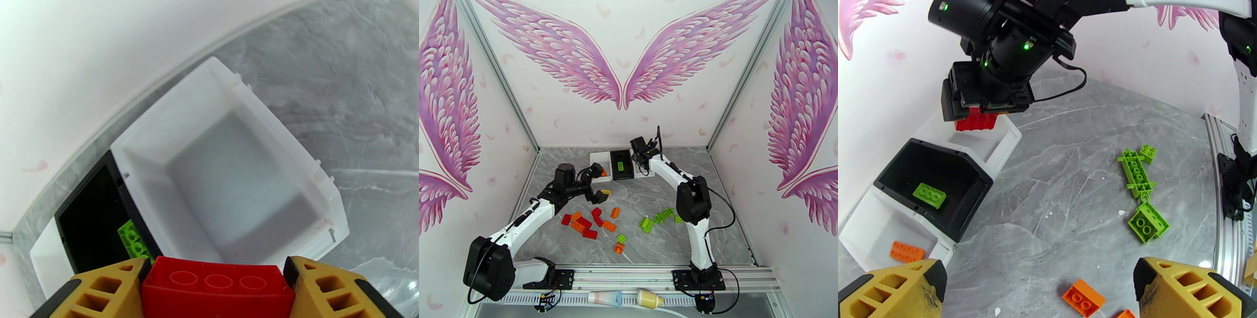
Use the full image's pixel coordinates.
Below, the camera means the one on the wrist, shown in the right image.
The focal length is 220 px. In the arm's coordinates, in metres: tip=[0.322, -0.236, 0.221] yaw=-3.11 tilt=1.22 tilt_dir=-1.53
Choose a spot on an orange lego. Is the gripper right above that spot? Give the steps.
Orange lego: at (908, 252)
Going straight down, the gripper lands at: (1046, 309)
Error right in the picture ≈ -0.220 m
Error up in the picture ≈ 0.064 m
Picture right, in the arm's axes = (cos(yaw), sin(yaw)) = (cos(-3.11), sin(-3.11)) = (-1.000, -0.032)
Picture up, in the arm's axes = (-sin(yaw), cos(yaw)) = (0.032, -1.000)
Move = error right · picture right + error up · picture up = -0.220 · (-1.000, -0.032) + 0.064 · (0.032, -1.000) = (0.222, -0.057) m
New position = tip + move = (0.322, -0.236) + (0.222, -0.057) = (0.544, -0.293) m
Distance to move = √(0.222² + (-0.057)²) = 0.229 m
Lined up (within 0.02 m)? 0.229 ≥ 0.02, so no
